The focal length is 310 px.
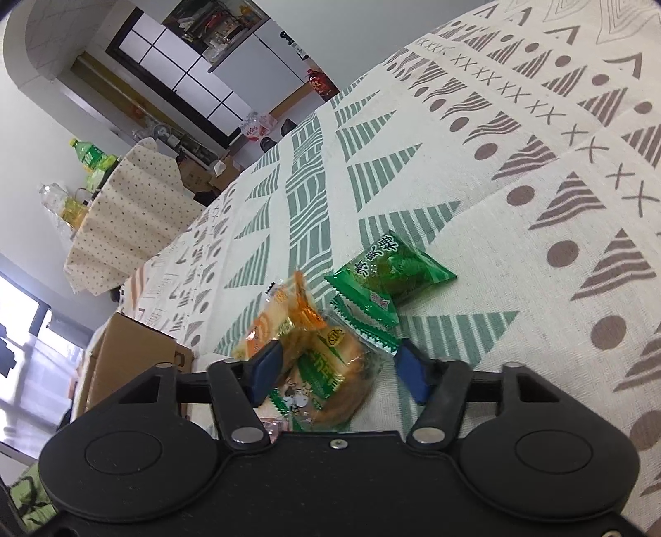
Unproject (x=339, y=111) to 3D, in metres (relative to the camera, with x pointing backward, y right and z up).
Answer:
(-0.378, 0.000, 0.216)

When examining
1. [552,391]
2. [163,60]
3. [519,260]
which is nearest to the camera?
[552,391]

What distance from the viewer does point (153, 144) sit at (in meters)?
0.870

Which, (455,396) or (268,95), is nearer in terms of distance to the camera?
(455,396)

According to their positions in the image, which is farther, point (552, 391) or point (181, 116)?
point (181, 116)

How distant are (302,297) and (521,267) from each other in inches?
4.51

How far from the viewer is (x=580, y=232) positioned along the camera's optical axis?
0.376 feet

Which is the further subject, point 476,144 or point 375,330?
point 476,144

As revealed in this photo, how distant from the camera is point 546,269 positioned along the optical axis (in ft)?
0.394

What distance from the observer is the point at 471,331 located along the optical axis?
0.434ft

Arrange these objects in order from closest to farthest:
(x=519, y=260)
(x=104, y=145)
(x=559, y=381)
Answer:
(x=559, y=381), (x=519, y=260), (x=104, y=145)

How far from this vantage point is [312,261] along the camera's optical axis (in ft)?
0.802

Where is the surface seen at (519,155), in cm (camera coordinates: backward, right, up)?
(-15.9, 11.3, 7.2)

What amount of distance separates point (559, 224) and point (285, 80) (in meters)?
2.616

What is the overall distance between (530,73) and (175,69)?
10.843ft

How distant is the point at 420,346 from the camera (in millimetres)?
146

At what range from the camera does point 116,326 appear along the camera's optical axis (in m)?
0.220

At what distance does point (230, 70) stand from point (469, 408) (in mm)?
2711

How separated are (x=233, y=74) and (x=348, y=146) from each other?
8.018 feet

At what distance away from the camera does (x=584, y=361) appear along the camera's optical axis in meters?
0.089

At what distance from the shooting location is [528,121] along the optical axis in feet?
0.539

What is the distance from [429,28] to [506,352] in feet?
4.780

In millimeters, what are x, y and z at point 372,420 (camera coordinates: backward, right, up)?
(-138, 16, -73)
